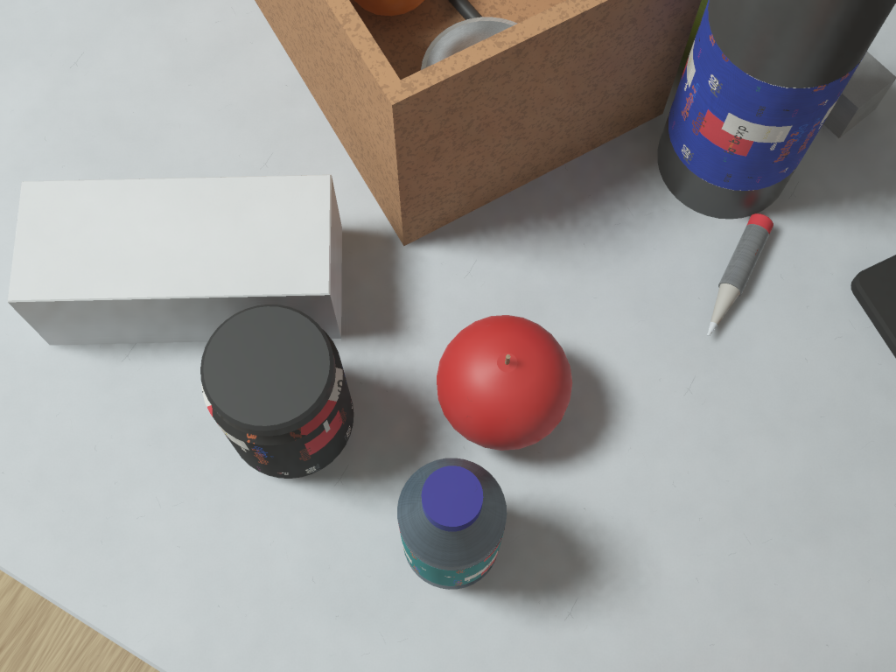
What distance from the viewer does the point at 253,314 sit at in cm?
59.9

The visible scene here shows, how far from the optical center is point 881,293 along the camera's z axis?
27.69 inches

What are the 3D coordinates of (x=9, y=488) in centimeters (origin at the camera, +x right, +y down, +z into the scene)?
(-26.2, 9.1, 67.2)

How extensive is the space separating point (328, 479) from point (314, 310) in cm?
10.2

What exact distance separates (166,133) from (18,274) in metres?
0.163

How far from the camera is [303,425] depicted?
1.938ft

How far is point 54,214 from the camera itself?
653 millimetres

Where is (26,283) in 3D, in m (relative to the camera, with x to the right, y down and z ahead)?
(-0.239, -0.030, 0.638)

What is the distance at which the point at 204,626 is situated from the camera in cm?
64.5

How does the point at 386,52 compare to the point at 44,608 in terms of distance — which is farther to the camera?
the point at 44,608

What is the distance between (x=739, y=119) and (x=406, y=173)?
18.9 centimetres

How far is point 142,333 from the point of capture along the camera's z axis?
688 millimetres

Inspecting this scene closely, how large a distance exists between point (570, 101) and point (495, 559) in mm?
274

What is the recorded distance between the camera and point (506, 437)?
0.631 metres

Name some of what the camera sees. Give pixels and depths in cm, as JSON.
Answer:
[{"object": "jar", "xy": [277, 390], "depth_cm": 58.5}, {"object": "box", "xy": [173, 255], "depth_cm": 64.4}]

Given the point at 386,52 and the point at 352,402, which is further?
the point at 386,52

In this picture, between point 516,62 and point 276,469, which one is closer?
point 516,62

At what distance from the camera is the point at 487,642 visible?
0.642m
